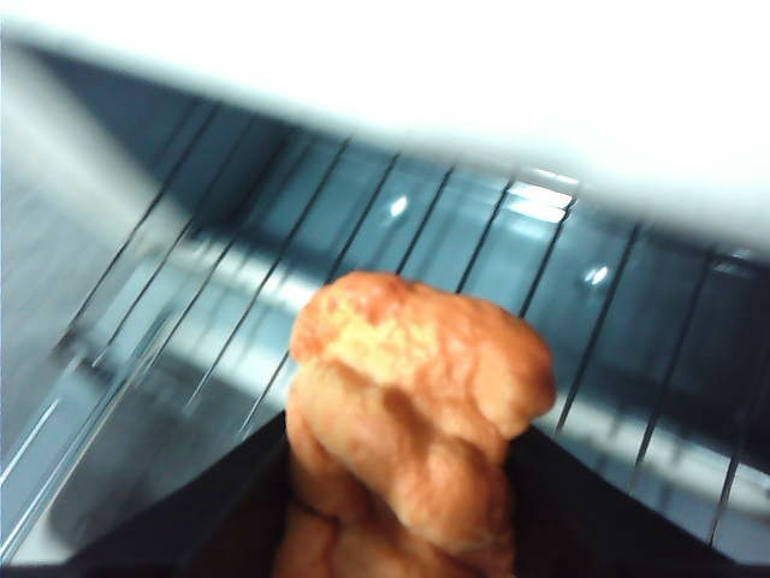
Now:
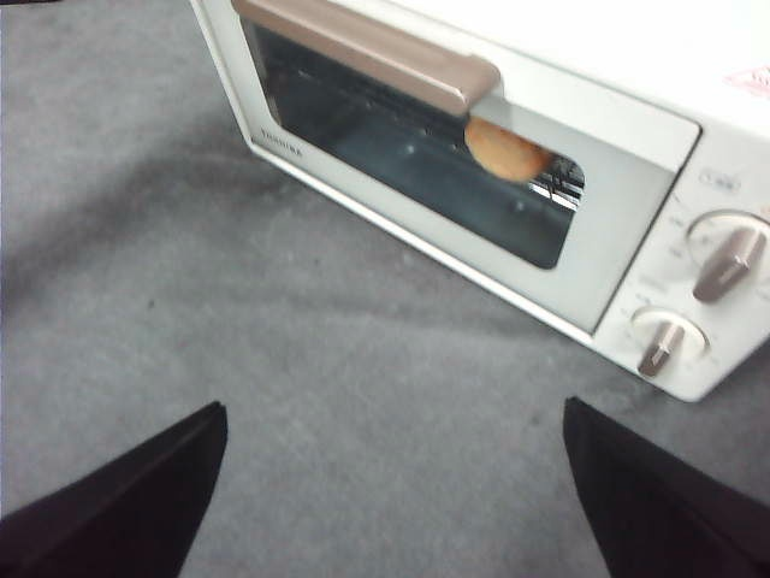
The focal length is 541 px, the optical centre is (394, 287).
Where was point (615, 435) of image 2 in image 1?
on the gripper
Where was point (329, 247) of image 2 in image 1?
hidden
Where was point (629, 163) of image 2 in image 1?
out of view
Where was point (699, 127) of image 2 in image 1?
out of view
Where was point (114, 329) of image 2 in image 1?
out of view
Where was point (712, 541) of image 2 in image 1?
on the gripper
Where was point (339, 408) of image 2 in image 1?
out of view
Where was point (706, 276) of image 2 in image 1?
out of view
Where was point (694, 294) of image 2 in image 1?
out of view
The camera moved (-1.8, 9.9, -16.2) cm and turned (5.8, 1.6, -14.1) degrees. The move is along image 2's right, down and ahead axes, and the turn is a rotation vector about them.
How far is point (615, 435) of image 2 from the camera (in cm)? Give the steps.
Same point in image 1: it moves with the camera, so can't triangulate
Estimated depth ≈ 10.1 cm
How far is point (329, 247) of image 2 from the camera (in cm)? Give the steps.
Same point in image 1: hidden, so can't triangulate
Estimated depth ≈ 41.6 cm
